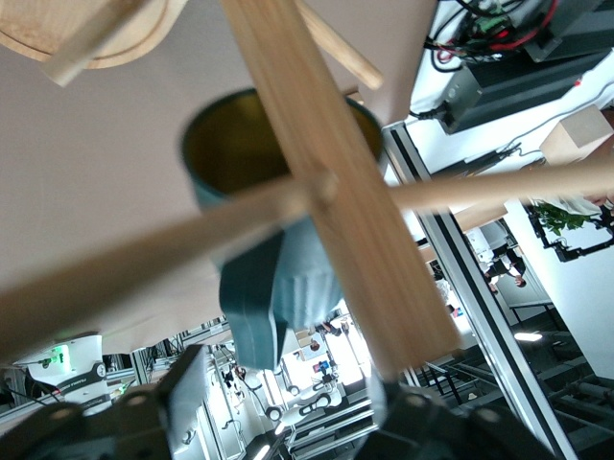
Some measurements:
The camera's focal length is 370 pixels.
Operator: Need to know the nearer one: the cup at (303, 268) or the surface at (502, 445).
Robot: the surface at (502, 445)
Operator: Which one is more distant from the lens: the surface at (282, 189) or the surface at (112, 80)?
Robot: the surface at (112, 80)
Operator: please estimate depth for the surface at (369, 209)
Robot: 0.099 m
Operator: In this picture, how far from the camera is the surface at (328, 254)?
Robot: 0.101 m
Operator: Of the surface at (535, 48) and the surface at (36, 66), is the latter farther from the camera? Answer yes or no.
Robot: no
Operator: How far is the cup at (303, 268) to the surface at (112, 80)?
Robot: 0.300 m
